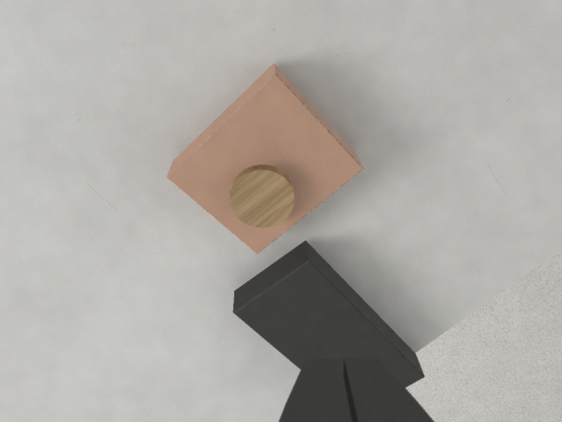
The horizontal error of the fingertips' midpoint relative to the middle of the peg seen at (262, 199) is 4.6 centimetres.
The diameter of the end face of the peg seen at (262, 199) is 3.3 centimetres.
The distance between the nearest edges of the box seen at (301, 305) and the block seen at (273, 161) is 2.2 centimetres.
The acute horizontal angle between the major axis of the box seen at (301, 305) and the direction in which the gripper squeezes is 52°.
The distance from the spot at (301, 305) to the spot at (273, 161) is 9.5 centimetres.
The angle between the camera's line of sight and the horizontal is 61°.
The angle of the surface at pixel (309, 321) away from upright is 90°.
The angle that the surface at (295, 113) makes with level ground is 0°.
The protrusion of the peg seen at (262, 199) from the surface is 0.7 centimetres.
